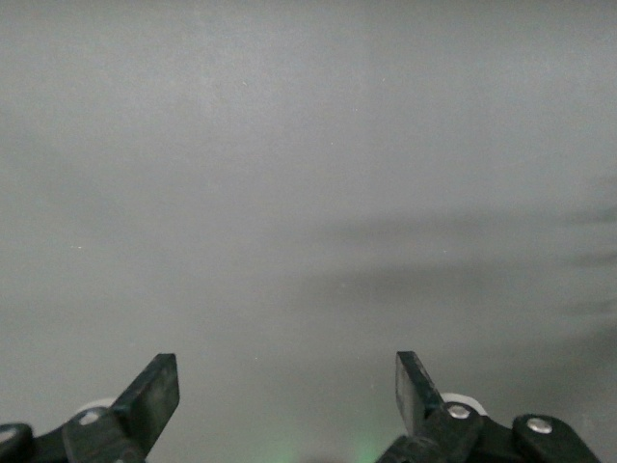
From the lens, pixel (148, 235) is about 21.3 inches away.
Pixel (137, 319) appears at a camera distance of 22.7 inches.
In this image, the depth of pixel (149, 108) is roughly 19.4 inches.
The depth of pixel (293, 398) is 24.3 inches.
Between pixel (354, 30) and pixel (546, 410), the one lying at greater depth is pixel (546, 410).
